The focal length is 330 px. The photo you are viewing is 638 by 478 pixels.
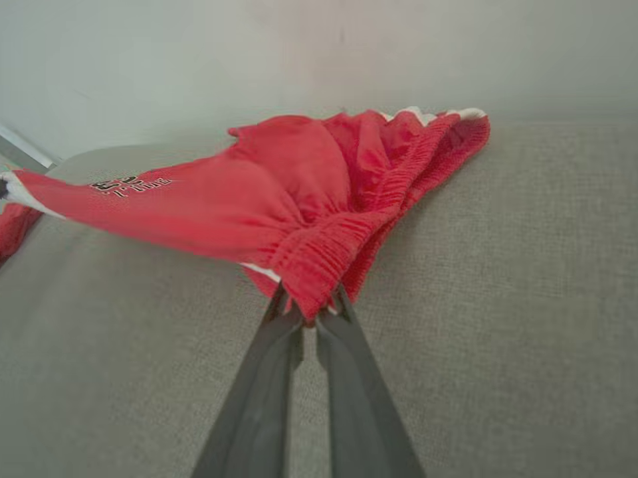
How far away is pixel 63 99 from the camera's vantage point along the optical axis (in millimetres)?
658

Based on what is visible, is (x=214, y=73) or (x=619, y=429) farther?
(x=214, y=73)

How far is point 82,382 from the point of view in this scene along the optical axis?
210 mm

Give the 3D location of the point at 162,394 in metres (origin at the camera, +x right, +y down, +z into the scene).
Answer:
(-0.088, 0.087, 0.181)

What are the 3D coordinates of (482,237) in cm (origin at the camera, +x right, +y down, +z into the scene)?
(8.3, -0.1, 16.6)

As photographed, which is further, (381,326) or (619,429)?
(381,326)

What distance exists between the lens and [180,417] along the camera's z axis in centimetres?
17.0

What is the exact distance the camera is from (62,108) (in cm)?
69.4

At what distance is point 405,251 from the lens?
17.6cm

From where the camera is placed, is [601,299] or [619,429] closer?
[619,429]

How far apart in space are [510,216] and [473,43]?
0.678 feet

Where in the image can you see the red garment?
[214, 205]

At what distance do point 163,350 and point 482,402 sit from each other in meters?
0.174

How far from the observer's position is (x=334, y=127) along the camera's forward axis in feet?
0.668

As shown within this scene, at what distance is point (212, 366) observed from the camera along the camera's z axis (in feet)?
0.586

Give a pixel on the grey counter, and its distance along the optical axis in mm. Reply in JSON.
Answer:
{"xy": [526, 265], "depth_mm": 149}

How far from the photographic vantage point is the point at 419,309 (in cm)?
15.5

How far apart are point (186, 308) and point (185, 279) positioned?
24mm

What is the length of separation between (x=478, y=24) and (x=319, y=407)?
0.318 meters
